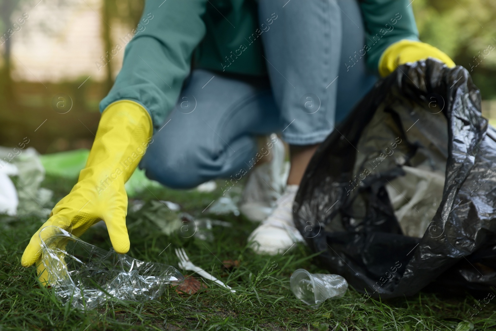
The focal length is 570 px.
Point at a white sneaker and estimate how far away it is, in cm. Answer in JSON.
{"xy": [266, 183], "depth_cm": 120.1}
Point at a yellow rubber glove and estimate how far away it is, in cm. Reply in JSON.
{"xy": [101, 181], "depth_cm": 69.0}
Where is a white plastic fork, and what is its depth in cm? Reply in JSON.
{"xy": [197, 269], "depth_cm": 76.3}
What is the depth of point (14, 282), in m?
0.682
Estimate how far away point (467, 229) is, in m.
0.671
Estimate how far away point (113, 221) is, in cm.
66.2
